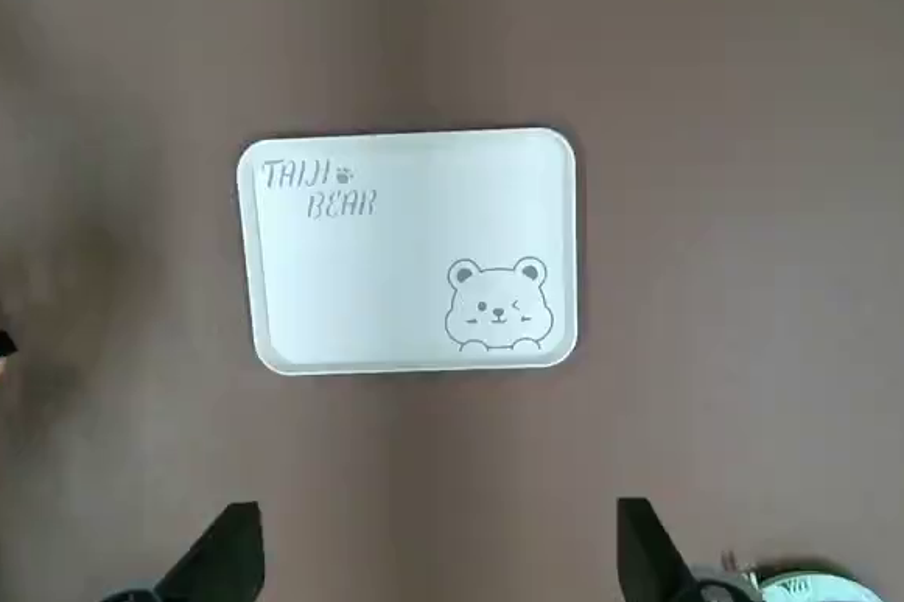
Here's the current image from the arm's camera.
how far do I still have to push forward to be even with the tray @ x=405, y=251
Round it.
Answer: 42 centimeters
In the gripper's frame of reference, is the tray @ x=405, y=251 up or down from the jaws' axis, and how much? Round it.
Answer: 4 centimeters up
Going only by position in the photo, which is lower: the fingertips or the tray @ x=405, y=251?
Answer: the fingertips
